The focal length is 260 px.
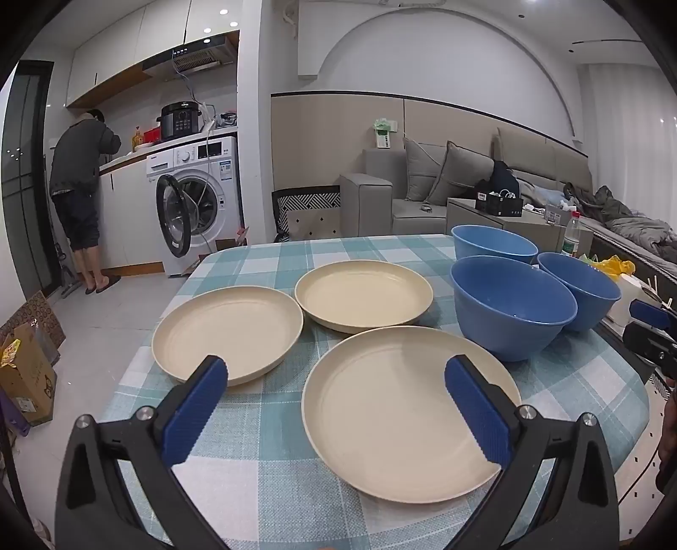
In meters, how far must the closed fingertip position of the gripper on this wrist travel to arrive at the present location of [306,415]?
0.091

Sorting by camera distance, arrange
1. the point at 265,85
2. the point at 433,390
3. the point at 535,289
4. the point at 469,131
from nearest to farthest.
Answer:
the point at 433,390 → the point at 535,289 → the point at 265,85 → the point at 469,131

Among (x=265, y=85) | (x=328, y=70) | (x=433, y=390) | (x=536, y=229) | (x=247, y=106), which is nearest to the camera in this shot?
(x=433, y=390)

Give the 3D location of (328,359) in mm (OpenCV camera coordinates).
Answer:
(-8, 76, 244)

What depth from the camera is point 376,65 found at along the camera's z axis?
1.535 meters

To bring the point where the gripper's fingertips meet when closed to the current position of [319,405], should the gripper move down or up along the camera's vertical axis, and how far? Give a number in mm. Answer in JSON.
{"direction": "down", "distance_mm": 74}

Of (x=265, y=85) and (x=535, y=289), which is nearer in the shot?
(x=535, y=289)

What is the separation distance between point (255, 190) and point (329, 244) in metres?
1.002

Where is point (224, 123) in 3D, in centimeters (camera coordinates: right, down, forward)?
(-68.6, -96.4, 127.3)

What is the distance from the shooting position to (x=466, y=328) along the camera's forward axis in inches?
9.94

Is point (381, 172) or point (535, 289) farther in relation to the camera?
point (381, 172)

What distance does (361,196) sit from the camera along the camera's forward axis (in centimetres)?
123.9

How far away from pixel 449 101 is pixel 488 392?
2430mm

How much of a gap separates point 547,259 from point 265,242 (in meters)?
1.467

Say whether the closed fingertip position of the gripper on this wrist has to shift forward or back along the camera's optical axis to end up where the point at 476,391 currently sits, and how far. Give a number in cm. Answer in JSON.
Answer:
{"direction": "back", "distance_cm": 5.1}

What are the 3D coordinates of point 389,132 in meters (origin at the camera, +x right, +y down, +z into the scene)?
(0.412, -1.149, 1.751)

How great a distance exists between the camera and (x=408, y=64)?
1532 mm

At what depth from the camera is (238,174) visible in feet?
4.491

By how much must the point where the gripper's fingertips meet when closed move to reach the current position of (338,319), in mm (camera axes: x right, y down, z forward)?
(3, 16, 211)

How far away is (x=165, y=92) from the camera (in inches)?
54.95

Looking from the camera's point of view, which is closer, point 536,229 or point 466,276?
point 466,276

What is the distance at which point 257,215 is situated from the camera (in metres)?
1.473

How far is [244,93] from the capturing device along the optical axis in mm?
1124

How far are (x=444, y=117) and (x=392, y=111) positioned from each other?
0.470m

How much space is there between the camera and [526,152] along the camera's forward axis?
1.753m

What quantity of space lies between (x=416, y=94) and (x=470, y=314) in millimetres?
2173

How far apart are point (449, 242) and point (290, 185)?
5.154ft
